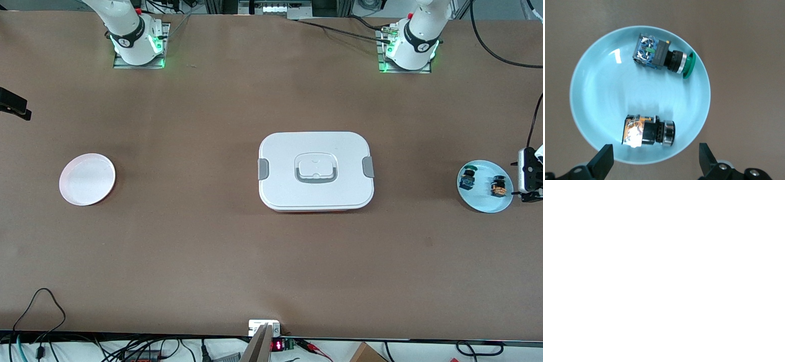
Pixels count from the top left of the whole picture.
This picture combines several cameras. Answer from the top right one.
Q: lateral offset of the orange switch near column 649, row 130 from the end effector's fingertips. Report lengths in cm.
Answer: 1.1 cm to the left to line up with the orange switch near column 649, row 130.
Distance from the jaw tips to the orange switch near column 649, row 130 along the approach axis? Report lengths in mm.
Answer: Still 22 mm.
